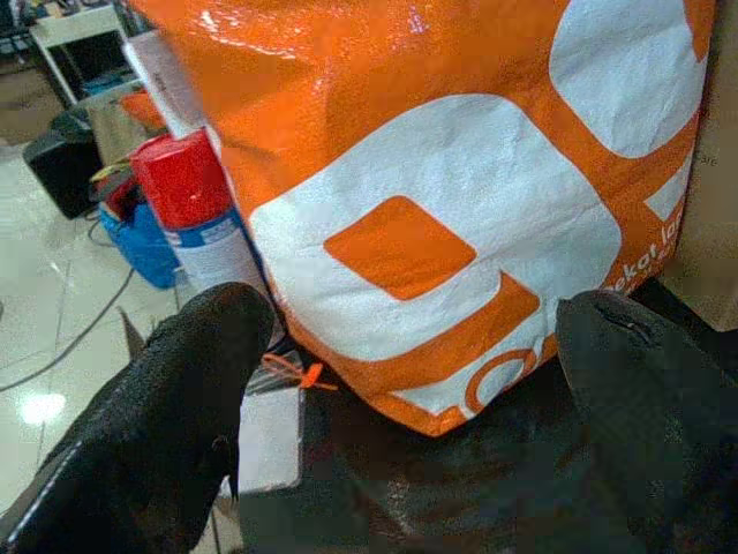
Which is the more distant of pixel (565, 334) and pixel (479, 300)? Answer: Pixel (479, 300)
How far off is pixel (608, 407) from whoever took this picture (cm)? Answer: 7.8 cm
Farther one, pixel (334, 507) or the orange bag seen at (462, 219)? Answer: Pixel (334, 507)
Tell me the distance from the viewpoint to pixel (119, 134). Answer in cm. Answer: 134.5 cm
How far from the camera would you say pixel (318, 147) is (cm)? Answer: 20.5 cm
camera to pixel (277, 413) distance pls
Answer in cm. Answer: 36.2 cm
